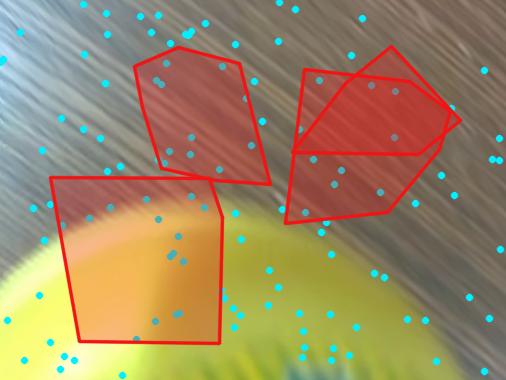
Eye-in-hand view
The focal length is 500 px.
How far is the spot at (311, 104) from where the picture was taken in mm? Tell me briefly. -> The spot at (311, 104) sits about 146 millimetres away.
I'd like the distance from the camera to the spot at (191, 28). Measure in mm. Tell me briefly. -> That's 141 millimetres.
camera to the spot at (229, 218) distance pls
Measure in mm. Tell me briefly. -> Depth: 138 millimetres.
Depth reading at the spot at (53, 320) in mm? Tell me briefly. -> I'd say 123 millimetres.
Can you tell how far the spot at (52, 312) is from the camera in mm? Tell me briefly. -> About 123 millimetres.
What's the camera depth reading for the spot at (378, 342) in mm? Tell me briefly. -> 142 millimetres from the camera.
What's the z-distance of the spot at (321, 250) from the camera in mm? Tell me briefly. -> The camera is 143 millimetres from the spot at (321, 250).
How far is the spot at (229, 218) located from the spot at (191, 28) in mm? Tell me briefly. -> Around 53 millimetres.
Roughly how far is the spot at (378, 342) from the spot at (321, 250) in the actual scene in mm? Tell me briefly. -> I'd say 30 millimetres.
